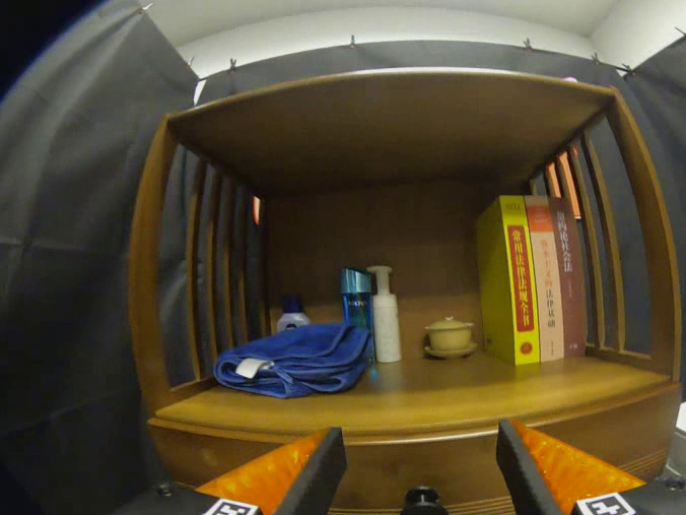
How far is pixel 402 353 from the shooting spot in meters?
0.60

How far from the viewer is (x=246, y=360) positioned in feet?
1.29

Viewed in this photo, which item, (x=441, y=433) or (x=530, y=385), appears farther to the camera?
(x=530, y=385)

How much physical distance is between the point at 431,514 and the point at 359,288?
441 millimetres

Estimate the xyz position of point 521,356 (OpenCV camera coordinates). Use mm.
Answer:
(252, 162, 399)

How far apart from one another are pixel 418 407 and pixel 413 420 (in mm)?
36

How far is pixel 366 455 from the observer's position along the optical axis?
22.8cm

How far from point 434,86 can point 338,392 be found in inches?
17.35

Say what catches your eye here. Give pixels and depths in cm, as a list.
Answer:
- dark round knob (424,510): 18.6 cm
- small lidded cup (451,337): 51.9 cm
- folded blue towel (294,362): 38.7 cm
- wooden cabinet (414,406): 29.6 cm

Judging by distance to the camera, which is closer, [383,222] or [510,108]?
[510,108]

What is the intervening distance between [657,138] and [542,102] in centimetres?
127.4

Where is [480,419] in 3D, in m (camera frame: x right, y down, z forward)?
(0.114, 0.162, 0.234)

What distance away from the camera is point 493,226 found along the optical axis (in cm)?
47.3

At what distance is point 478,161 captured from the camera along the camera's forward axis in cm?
53.1

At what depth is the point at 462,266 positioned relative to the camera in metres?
0.61

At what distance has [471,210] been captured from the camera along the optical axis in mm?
624

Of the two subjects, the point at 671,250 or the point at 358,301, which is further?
the point at 358,301

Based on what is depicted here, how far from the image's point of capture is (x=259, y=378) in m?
0.38
